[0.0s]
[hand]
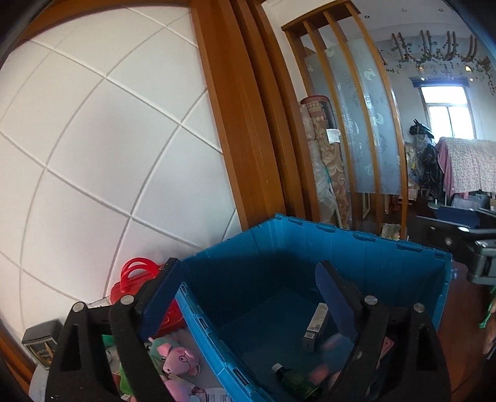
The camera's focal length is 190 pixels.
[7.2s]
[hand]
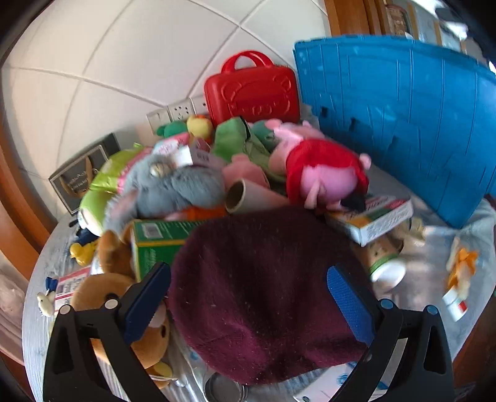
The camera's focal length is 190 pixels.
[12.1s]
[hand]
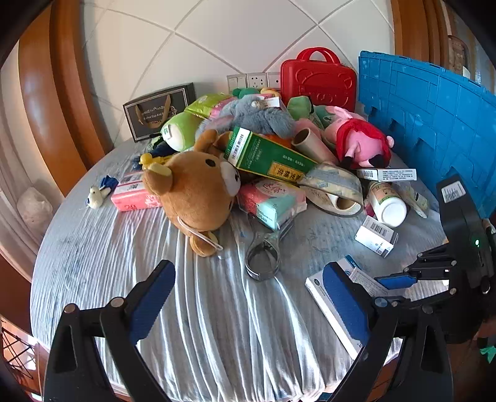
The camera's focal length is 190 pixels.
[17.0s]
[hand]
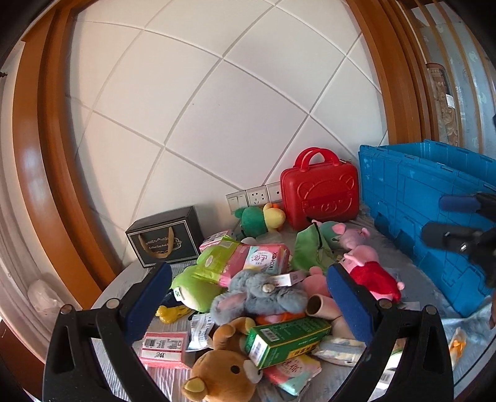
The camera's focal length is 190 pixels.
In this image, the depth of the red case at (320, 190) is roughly 623 millimeters.
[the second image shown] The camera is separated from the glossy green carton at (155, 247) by 144 millimeters.
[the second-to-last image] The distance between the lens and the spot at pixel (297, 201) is 278 millimeters.
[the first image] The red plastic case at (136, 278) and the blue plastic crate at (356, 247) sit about 682 millimeters from each other.
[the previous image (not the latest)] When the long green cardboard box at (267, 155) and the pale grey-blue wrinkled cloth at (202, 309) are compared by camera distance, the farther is the long green cardboard box.
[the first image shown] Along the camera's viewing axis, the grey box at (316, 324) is 420 millimeters out.
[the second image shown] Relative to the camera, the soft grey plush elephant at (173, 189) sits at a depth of 205 millimeters.
